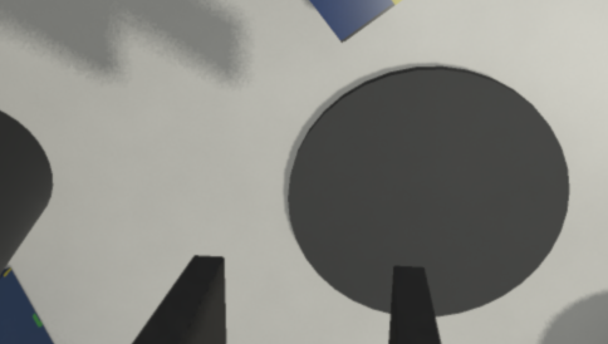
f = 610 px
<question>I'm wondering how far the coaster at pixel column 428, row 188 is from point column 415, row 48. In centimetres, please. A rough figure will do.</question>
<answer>5 centimeters</answer>
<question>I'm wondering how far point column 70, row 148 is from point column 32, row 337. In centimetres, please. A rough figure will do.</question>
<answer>7 centimeters</answer>
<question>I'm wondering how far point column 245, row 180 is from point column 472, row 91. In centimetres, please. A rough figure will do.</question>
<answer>8 centimeters</answer>
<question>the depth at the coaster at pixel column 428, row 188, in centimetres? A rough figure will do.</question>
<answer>20 centimeters</answer>
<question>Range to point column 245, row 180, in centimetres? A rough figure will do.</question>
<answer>21 centimeters</answer>
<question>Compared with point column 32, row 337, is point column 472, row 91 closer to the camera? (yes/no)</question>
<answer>yes</answer>
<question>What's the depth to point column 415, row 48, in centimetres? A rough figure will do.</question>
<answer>18 centimeters</answer>
